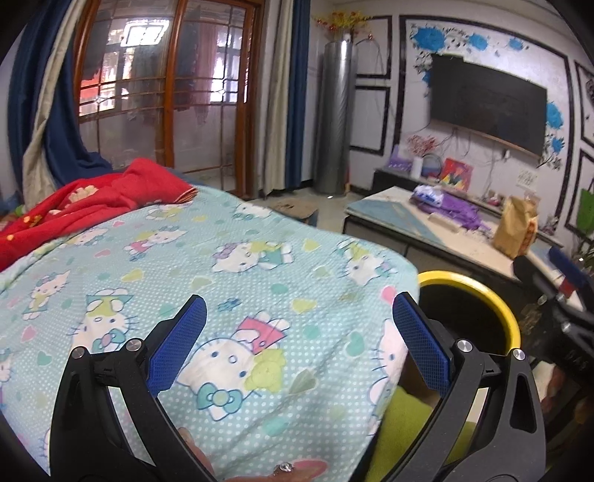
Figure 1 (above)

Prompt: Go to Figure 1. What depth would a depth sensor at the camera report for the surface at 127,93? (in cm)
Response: about 109.4 cm

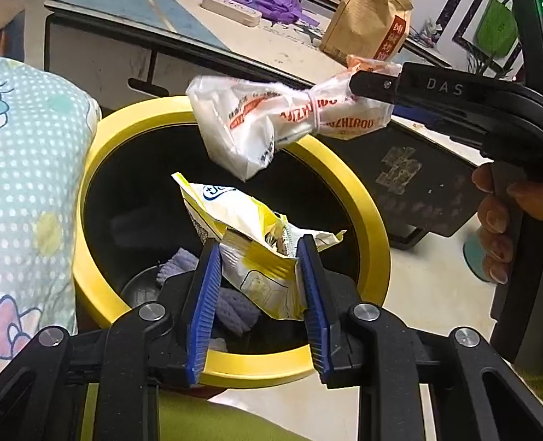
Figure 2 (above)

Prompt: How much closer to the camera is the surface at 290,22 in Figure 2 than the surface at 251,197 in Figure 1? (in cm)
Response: 141.5 cm

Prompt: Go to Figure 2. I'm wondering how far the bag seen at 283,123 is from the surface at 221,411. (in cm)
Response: about 22.8 cm

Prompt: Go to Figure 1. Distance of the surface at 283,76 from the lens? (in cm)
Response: about 171.7 cm

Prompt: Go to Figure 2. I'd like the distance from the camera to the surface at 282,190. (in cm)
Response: about 37.5 cm

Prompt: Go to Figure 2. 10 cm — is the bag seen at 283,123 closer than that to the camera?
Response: no

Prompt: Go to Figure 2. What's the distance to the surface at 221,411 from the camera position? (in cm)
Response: about 24.2 cm

